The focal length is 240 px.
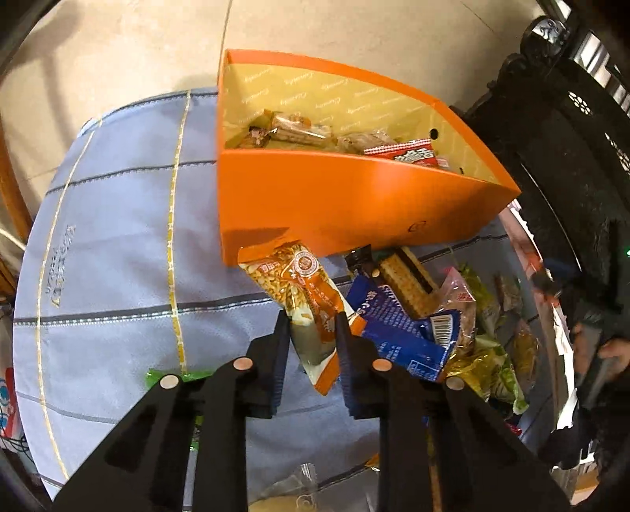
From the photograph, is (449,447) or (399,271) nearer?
(449,447)

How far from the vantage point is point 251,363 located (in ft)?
0.255

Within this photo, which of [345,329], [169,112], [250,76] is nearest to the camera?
[345,329]

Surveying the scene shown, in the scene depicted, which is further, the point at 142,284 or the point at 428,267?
the point at 428,267

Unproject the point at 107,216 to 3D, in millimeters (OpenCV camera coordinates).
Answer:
(-223, -48, 191)

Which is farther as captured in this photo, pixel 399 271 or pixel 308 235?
pixel 399 271

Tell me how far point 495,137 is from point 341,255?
1.505ft

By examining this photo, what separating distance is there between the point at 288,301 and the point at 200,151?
0.255 meters

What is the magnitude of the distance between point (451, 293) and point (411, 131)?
0.938 ft

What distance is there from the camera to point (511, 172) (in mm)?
383

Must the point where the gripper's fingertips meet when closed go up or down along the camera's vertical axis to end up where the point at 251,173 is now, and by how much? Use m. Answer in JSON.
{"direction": "up", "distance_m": 0.082}

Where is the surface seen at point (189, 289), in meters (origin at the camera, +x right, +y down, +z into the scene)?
(-0.106, 0.024, 0.188)

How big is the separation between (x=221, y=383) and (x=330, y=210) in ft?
0.453

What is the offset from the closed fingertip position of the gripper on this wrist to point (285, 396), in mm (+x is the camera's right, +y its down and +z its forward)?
(-21, 73, 39)

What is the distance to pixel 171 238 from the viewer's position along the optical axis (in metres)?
0.204

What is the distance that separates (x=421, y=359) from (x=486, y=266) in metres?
0.266

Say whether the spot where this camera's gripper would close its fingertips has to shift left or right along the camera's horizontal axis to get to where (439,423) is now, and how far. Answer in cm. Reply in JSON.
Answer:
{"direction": "right", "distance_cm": 4.1}

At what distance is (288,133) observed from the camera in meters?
0.291

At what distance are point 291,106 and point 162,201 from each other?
19.6 cm

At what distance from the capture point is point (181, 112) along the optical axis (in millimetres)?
287

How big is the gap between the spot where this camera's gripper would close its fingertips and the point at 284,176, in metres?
0.084

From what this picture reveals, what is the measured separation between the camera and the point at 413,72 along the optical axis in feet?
1.001

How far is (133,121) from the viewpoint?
25.6cm

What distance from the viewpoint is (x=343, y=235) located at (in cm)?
21.5

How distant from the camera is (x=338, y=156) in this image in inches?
5.01

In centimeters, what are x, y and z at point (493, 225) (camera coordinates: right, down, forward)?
(37.4, -7.2, 39.6)

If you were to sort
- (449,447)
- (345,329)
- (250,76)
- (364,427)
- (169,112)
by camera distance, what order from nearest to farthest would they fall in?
(449,447) → (345,329) → (364,427) → (250,76) → (169,112)
